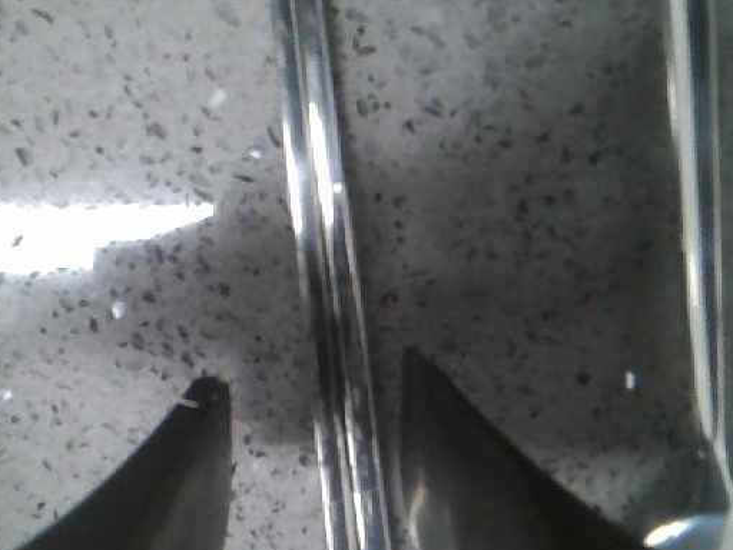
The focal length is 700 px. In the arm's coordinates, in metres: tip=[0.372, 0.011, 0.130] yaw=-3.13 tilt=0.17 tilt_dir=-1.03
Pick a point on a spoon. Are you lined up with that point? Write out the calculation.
Spoon: pixel (719, 540)
Going straight down, the gripper lands at: (331, 379)
Error right in the picture ≈ 0.075 m
Error up in the picture ≈ -0.035 m
Picture right, in the arm's axes = (cos(yaw), sin(yaw)) = (cos(-3.13), sin(-3.13)) = (-1.000, -0.012)
Picture up, in the arm's axes = (-sin(yaw), cos(yaw)) = (0.012, -1.000)
Move = error right × picture right + error up × picture up = 0.075 × (-1.000, -0.012) + (-0.035) × (0.012, -1.000) = (-0.075, 0.034) m
Goal = tip + move = (0.372, 0.011) + (-0.075, 0.034) = (0.297, 0.045) m
Distance to move = √((-0.075)² + 0.034²) = 0.082 m
Lined up (within 0.02 m)? 0.082 ≥ 0.02, so no
